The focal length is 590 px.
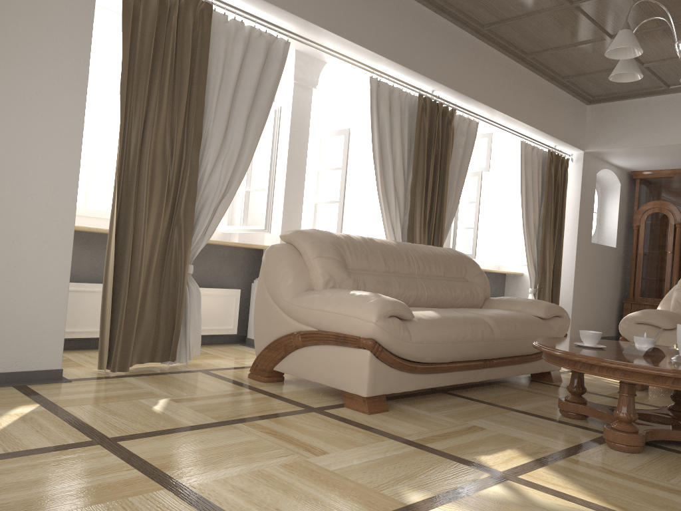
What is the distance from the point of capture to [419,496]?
1810mm

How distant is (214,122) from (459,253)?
2027mm

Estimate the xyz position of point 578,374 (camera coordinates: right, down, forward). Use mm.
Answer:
(1238, 618, 3070)

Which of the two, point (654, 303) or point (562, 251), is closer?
point (562, 251)

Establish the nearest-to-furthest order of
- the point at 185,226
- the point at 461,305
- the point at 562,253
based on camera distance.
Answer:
the point at 185,226
the point at 461,305
the point at 562,253

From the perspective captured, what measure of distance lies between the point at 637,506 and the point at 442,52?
4.02 m

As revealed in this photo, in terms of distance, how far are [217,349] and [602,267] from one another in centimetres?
539

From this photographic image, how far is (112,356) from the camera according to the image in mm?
3196

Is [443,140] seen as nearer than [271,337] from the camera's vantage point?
No

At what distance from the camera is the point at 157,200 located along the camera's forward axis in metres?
3.37

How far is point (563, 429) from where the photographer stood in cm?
281

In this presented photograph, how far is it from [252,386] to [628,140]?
5.52 meters

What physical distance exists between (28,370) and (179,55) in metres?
1.90

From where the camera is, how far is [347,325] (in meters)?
2.87

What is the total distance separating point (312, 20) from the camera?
3977 millimetres

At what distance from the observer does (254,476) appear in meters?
1.87

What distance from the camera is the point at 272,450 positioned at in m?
2.14

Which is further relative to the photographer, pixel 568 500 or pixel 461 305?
pixel 461 305

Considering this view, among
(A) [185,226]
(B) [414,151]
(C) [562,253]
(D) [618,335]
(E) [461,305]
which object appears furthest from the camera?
(D) [618,335]

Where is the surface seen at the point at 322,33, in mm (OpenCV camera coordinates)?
(-128, -1556, 4137)

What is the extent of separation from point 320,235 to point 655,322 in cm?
241

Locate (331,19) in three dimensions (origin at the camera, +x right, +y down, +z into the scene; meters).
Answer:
(-0.06, -1.64, 4.09)

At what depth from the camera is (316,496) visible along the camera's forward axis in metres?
1.74
